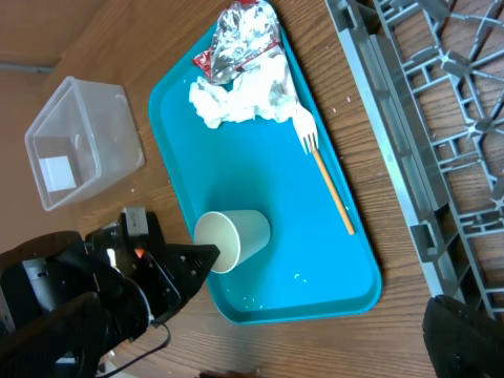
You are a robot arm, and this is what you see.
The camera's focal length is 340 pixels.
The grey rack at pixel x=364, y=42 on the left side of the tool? no
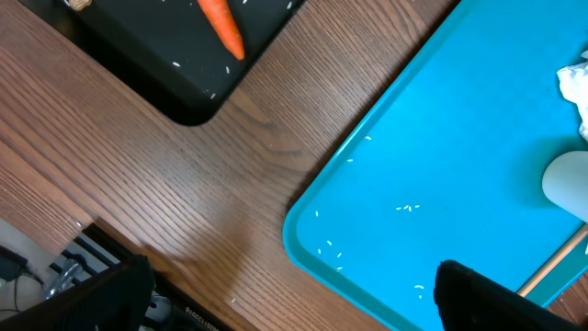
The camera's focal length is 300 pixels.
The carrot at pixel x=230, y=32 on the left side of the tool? yes
